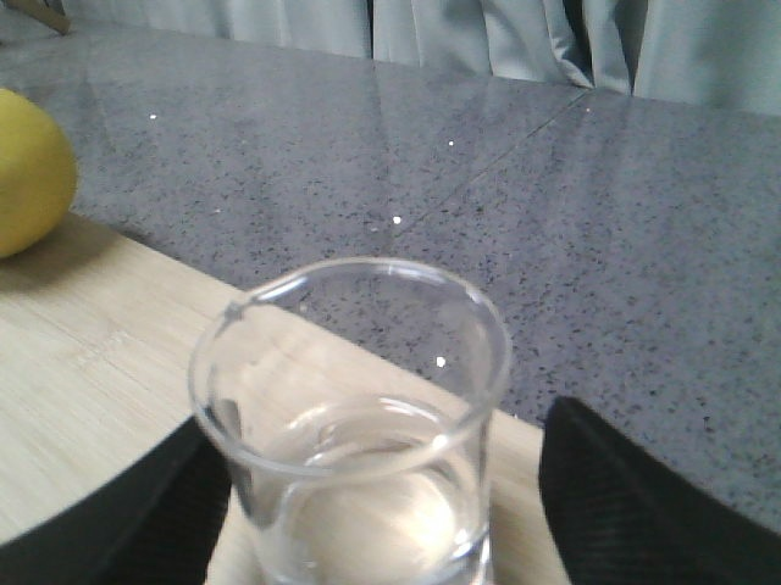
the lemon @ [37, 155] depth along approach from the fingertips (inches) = 4.5
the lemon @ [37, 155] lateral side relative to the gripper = left
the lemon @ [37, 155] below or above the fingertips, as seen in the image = above
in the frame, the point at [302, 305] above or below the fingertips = above
